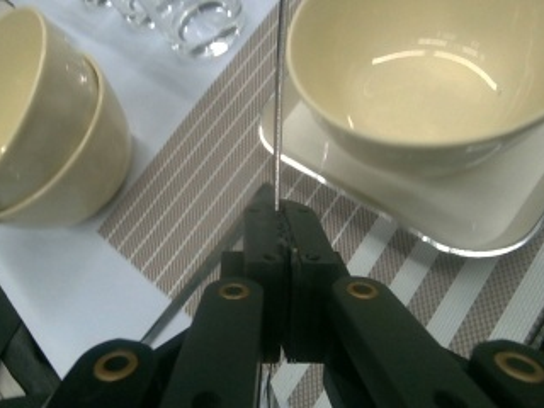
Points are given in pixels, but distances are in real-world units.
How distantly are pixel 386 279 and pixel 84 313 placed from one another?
180mm

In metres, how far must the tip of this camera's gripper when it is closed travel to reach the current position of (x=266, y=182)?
0.116

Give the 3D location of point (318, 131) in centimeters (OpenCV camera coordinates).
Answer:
(2.8, -4.5, 23.1)

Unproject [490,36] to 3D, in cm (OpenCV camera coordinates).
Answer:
(11.1, -8.6, 19.8)

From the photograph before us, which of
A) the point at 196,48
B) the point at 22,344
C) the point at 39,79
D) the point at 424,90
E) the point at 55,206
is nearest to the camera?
the point at 39,79

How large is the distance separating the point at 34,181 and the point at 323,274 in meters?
0.170

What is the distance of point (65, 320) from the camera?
22.3 cm

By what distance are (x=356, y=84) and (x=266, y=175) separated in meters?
0.075

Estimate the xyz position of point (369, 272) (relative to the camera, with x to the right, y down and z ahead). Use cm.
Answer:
(4.9, 3.5, 19.2)

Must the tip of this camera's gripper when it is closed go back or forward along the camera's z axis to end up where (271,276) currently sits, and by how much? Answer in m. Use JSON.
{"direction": "back", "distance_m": 0.035}

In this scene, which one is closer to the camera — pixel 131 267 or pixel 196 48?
pixel 131 267

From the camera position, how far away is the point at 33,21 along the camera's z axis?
7.67 inches

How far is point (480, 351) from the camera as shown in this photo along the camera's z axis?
0.060 metres

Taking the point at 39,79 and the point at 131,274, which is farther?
the point at 131,274

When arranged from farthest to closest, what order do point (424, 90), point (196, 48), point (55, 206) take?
point (196, 48)
point (424, 90)
point (55, 206)

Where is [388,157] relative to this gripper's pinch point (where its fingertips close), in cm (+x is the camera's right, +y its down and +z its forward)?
(4.8, -2.6, 4.2)

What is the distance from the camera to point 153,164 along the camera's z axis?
0.255 metres

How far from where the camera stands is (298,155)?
0.750 feet

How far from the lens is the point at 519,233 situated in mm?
180

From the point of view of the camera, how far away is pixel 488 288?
178mm

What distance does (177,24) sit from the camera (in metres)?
0.296

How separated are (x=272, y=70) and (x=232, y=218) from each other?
11.2 centimetres

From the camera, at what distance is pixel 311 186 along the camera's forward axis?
21.9 centimetres

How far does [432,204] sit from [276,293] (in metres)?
0.146

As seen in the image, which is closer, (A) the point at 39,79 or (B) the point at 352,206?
(A) the point at 39,79

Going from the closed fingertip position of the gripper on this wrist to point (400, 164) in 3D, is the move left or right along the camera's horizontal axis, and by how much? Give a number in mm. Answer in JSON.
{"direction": "right", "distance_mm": 54}

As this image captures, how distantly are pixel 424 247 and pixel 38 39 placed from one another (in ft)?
0.809
